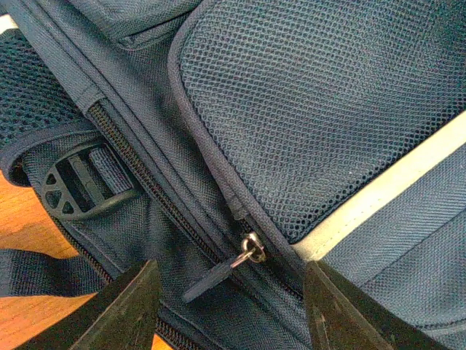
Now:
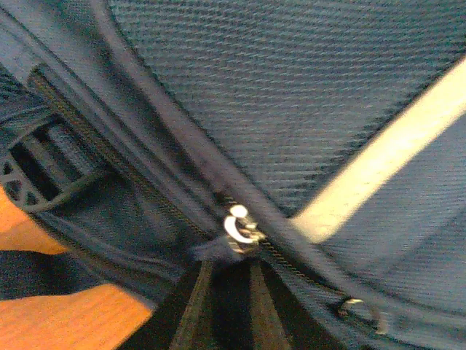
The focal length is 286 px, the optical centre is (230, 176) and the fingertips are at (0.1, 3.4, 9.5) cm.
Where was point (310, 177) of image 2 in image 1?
[308, 216]
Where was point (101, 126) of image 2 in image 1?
[145, 156]
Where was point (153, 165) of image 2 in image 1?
[184, 193]
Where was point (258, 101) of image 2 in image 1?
[278, 158]
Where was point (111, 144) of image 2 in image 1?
[149, 171]
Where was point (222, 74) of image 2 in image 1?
[255, 136]
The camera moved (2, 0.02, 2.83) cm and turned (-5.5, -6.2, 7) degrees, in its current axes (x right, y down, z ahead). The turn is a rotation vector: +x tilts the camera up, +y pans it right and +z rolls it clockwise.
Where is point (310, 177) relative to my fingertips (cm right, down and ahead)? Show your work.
Same point in image 1: (308, 216)
Lens distortion: small
Without the rotation = (308, 216) rotated by (5.5, 6.2, -7) degrees = (344, 177)
Parallax in x = 344 - 310 = 34 px
Pixels from centre = 344 - 230 = 114 px
Depth = (focal length * move right - pixels from centre * move ahead) / parallax = (286 * 2 - 114 * 2.83) / 34 = (572 - 322.62) / 34 = 249.38 / 34 = 7.3 cm
Right of the camera = (x - centre x) * depth / focal length = (310 - 230) * 7.3 / 286 = 2.0 cm
Down from the camera = (y - centre y) * depth / focal length = (177 - 176) * 7.3 / 286 = 0.0 cm
From the fingertips = (right, down, depth) - fingertips = (2.0, 0.0, 7.3) - (0.1, 3.4, 9.5) = (1.9, -3.4, -2.2) cm
Between the fingers? no
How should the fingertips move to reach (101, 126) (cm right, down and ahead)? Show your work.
Same point in image 1: (145, 156)
Lens distortion: small
Without the rotation = (145, 156) rotated by (5.5, 6.2, -7) degrees = (174, 138)
Parallax in x = 174 - 101 = 73 px
Pixels from centre = 174 - 230 = -56 px
Depth = (focal length * move right - pixels from centre * move ahead) / parallax = (286 * 2 - (-56) * 2.83) / 73 = (572 - (-158.48)) / 73 = 730.48 / 73 = 10.0 cm
Right of the camera = (x - centre x) * depth / focal length = (101 - 230) * 10.0 / 286 = -4.5 cm
Down from the camera = (y - centre y) * depth / focal length = (126 - 176) * 10.0 / 286 = -1.7 cm
From the fingertips = (right, down, depth) - fingertips = (-4.5, -1.7, 10.0) - (0.1, 3.4, 9.5) = (-4.6, -5.1, 0.5) cm
Between the fingers? no
